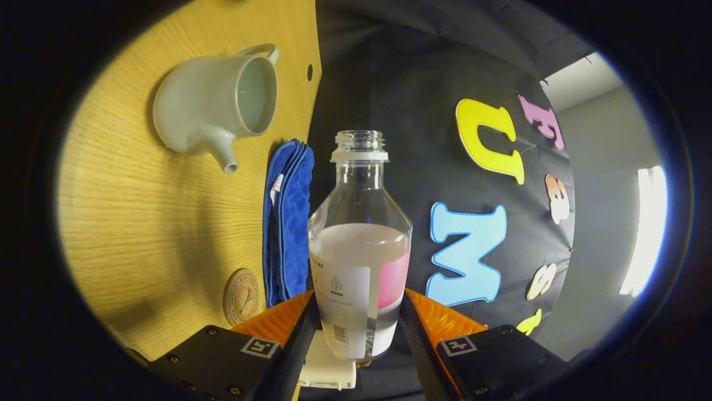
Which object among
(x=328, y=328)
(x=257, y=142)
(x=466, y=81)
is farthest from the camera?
(x=466, y=81)

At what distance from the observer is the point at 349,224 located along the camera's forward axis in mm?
90

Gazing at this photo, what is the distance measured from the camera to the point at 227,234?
0.18 metres

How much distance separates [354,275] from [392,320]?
0.191 feet

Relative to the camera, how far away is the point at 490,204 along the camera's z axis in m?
0.53

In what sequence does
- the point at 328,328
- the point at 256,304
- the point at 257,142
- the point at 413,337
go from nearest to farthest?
the point at 413,337 < the point at 328,328 < the point at 256,304 < the point at 257,142

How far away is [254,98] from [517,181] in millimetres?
779

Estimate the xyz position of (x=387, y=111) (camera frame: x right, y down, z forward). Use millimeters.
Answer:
(93, -297, 537)

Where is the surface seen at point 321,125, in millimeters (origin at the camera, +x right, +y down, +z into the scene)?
(-100, -245, 540)

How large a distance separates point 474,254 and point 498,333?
1.782 ft

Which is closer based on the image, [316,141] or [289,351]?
[289,351]

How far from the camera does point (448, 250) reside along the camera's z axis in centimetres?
49.9

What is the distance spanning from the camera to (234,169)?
9.1cm

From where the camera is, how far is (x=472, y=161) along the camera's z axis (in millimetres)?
538

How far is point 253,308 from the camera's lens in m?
0.20

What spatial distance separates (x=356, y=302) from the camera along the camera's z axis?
88 millimetres

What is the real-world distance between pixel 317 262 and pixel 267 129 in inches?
3.96

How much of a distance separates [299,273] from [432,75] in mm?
746

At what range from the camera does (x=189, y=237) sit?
0.390 feet

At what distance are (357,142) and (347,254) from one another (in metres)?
0.06

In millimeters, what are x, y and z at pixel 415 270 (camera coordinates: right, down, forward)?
(156, 208, 488)

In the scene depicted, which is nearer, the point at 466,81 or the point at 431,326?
the point at 431,326

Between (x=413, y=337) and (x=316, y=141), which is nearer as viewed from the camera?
(x=413, y=337)
